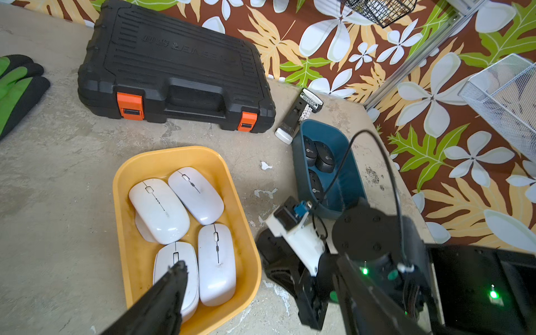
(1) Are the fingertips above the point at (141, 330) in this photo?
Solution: Yes
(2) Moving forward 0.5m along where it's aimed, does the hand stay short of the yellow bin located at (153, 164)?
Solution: No
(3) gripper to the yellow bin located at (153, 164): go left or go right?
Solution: left
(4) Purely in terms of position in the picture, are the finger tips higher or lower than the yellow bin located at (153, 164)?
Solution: Lower
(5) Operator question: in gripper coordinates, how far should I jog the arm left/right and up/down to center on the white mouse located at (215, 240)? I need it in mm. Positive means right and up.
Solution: (-84, -155)
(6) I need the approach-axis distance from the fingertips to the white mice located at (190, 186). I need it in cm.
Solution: 22
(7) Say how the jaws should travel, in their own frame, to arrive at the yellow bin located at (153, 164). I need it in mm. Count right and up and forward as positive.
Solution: (-187, -53, 215)
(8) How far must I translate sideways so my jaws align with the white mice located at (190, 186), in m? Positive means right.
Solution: -0.13
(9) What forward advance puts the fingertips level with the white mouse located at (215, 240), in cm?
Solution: 16
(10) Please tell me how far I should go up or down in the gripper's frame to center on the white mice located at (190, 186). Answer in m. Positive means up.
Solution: -0.09
